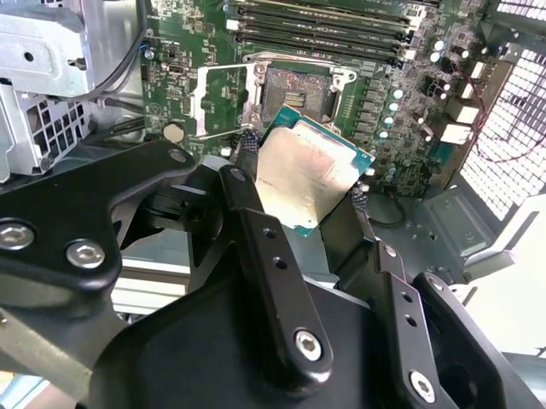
[request] how far away is the spot at pixel x=415, y=334 from the camera in this shot
[reply] That's 8.0 cm.
[request] Need to know how much deeper the spot at pixel x=110, y=127 is than the spot at pixel x=331, y=377.
[reply] I'd say 28.2 cm.
[request] Camera distance of the spot at pixel x=66, y=34?
[reply] About 21.6 cm from the camera.
[request] Estimate depth: the spot at pixel x=420, y=150.
[reply] Somewhere near 34.5 cm.
